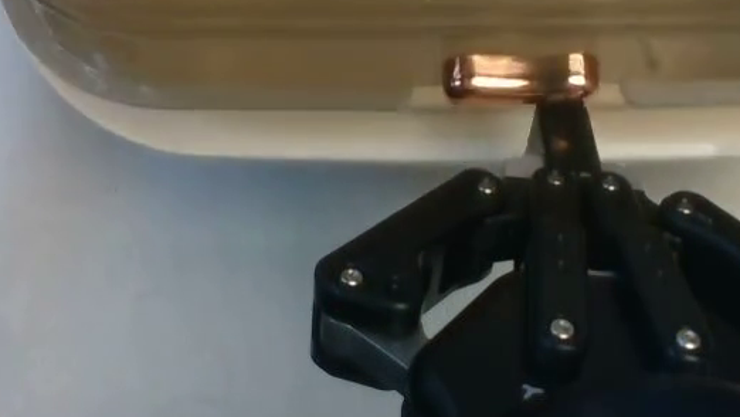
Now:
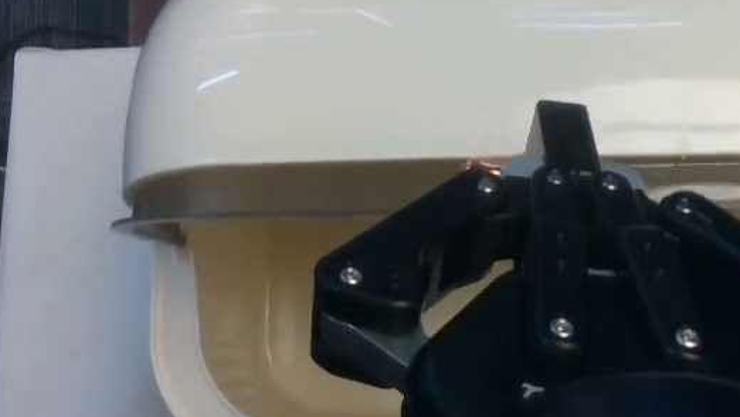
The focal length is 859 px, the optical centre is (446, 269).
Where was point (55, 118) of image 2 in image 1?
out of view
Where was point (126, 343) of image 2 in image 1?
[12, 39]
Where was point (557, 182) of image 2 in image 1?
moved
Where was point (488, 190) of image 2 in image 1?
moved
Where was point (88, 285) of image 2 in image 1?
out of view
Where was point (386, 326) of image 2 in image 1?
moved
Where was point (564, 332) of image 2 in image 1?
moved
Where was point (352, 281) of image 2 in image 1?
moved
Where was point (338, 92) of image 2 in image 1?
out of view
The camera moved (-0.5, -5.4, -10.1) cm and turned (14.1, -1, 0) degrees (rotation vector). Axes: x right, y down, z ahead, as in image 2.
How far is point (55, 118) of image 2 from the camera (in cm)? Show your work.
Match in image 1: out of view, so can't triangulate
Depth: about 57.8 cm
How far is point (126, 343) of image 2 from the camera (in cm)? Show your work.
Match in image 1: (12, 39)
Lens distortion: small
Corrected for the turn = (12, 39) rotated by (-14.1, 1, 0) degrees = (45, 257)
Parallax in y = 257 - 343 = -86 px
Pixels from centre = 257 - 269 = -12 px
Depth = (focal length * move down - pixels from centre * move ahead) / parallax = (859 * (-5.4) - (-12) * (-10.1)) / (-86) = (-4638.6 - 121.2) / (-86) = -4759.8 / (-86) = 55.3 cm
